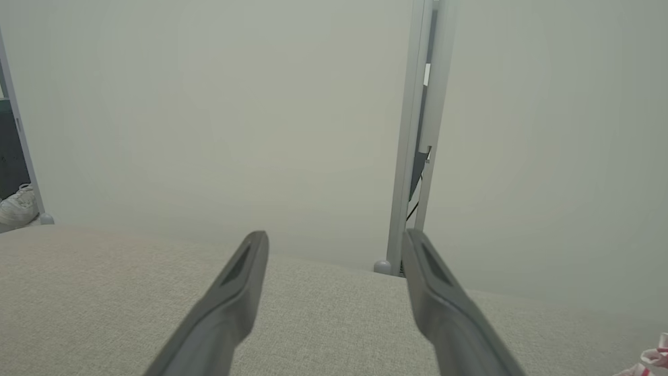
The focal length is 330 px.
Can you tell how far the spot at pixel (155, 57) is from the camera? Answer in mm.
Roughly 738 mm
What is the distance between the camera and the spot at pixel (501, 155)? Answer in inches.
Roughly 25.3 in
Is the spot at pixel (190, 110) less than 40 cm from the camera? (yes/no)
No
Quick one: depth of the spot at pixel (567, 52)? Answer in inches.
Roughly 22.7 in
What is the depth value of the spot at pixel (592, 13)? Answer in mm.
Roughly 554 mm
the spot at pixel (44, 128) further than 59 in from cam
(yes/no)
No
